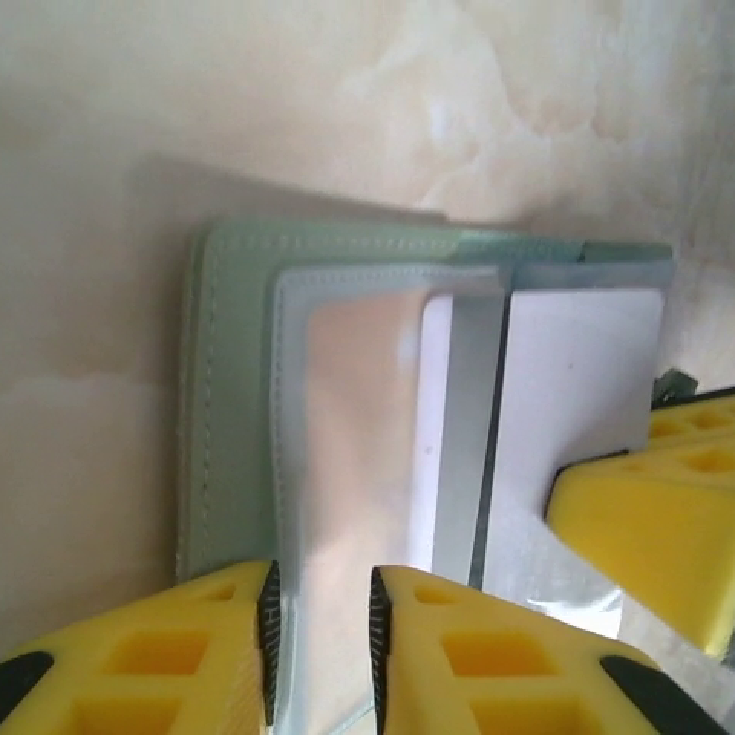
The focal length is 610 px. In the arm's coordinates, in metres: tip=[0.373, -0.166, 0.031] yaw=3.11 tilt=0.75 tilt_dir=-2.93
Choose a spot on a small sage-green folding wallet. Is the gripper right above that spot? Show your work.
Small sage-green folding wallet: pixel (227, 415)
Going straight down, the gripper lands at: (290, 566)
Error right in the picture ≈ -0.010 m
Error up in the picture ≈ 0.029 m
Picture right, in the arm's axes = (cos(yaw), sin(yaw)) = (cos(3.11), sin(3.11)) = (-1.000, 0.032)
Picture up, in the arm's axes = (-sin(yaw), cos(yaw)) = (-0.032, -1.000)
Move = error right * picture right + error up * picture up = -0.010 * (-1.000, 0.032) + 0.029 * (-0.032, -1.000) = (0.009, -0.029) m
New position = tip + move = (0.373, -0.166) + (0.009, -0.029) = (0.382, -0.195) m
Distance to move = sqrt(0.009^2 + (-0.029)^2) = 0.030 m
Lined up (within 0.02 m)? 0.030 >= 0.02, so no
